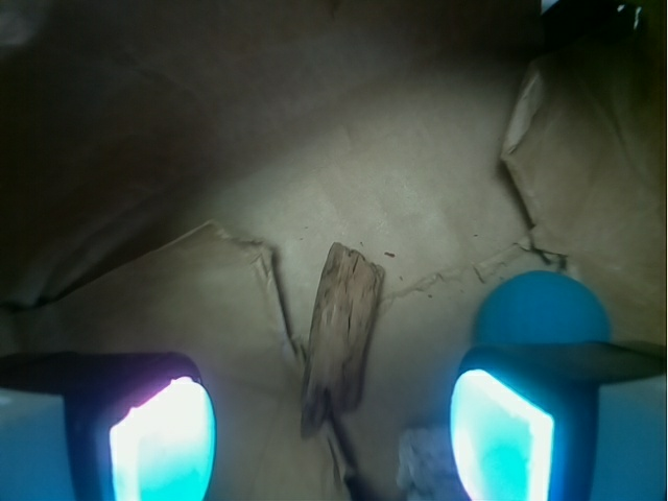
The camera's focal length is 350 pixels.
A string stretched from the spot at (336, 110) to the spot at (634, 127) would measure 117 millimeters.
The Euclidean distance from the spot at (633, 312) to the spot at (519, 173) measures 72 millimeters.
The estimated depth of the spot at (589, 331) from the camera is 100 millimeters.
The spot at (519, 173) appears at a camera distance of 118 millimeters.
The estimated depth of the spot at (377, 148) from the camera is 137 millimeters.
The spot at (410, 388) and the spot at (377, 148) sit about 94 millimeters from each other.
